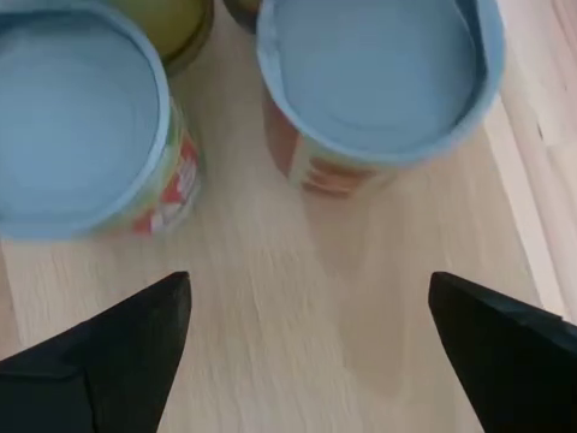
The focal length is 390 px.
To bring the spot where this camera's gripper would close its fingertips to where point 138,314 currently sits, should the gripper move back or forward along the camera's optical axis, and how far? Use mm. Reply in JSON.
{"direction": "back", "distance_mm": 33}

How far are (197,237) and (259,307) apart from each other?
0.069m

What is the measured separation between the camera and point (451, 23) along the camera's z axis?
114mm

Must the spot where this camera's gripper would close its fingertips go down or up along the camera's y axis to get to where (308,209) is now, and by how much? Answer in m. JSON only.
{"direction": "up", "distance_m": 0.024}

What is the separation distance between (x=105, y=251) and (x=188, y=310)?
0.212m

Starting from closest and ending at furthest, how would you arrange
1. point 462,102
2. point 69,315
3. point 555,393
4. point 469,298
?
point 555,393, point 469,298, point 462,102, point 69,315

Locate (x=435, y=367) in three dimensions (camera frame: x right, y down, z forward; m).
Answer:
(0.108, 0.111, 0.286)

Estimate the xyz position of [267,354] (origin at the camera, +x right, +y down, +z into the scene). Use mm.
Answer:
(-15, 100, 280)

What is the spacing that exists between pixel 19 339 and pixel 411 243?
0.296m

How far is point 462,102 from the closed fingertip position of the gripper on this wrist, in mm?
66

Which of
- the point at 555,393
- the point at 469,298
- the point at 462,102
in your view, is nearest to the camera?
the point at 555,393

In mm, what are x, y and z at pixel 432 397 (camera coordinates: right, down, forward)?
(105, 132, 282)

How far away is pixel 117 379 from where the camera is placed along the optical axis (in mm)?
66

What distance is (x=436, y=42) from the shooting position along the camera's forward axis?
0.370 ft

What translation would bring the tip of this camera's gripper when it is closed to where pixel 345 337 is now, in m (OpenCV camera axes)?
(0.034, 0.069, 0.175)

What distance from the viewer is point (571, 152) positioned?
12.49 inches

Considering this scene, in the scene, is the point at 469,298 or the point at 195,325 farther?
the point at 195,325

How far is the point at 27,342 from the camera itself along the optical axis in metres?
0.272

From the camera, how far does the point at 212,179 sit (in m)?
0.296

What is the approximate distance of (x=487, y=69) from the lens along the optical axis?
0.361ft

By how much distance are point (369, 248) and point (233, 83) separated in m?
0.167

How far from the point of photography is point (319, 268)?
0.291 m

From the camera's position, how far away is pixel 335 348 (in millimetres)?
283

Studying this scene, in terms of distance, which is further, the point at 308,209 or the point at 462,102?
the point at 308,209

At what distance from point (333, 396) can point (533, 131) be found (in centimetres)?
26.1

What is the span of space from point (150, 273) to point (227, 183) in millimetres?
88
